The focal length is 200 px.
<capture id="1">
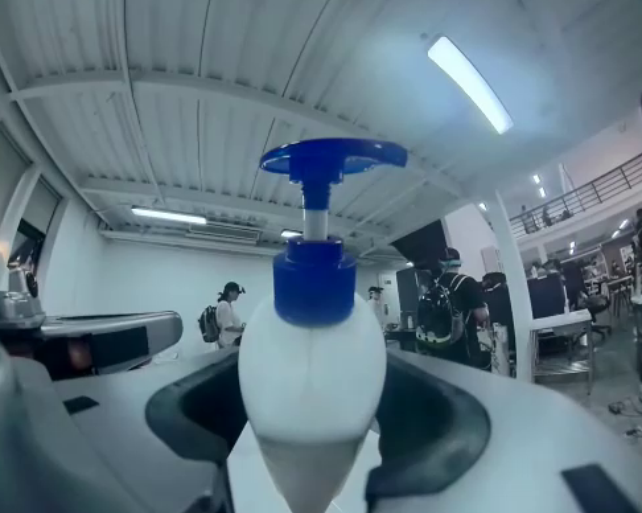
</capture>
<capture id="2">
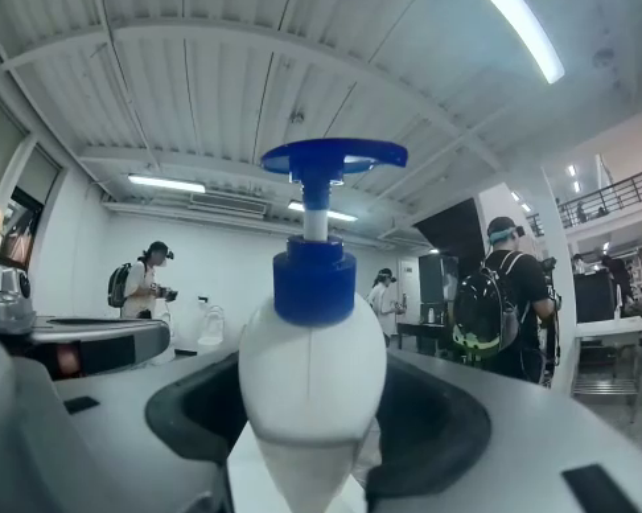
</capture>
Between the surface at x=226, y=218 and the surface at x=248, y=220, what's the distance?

Around 1.3 feet

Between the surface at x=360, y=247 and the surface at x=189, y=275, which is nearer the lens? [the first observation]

The surface at x=189, y=275

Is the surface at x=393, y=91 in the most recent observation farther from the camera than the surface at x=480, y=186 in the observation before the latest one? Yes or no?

No

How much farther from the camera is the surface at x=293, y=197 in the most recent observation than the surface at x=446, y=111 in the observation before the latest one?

6.0 feet

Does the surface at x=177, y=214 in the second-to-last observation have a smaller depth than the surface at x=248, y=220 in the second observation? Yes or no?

Yes

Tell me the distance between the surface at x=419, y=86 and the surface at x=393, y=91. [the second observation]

Around 1.2 feet

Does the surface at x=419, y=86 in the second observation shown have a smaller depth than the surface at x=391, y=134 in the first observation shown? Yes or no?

Yes

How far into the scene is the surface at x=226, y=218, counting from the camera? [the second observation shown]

Around 10.8 feet

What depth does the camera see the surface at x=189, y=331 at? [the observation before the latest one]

Around 10.7 feet

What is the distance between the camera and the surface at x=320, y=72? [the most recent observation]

Around 4.2 feet

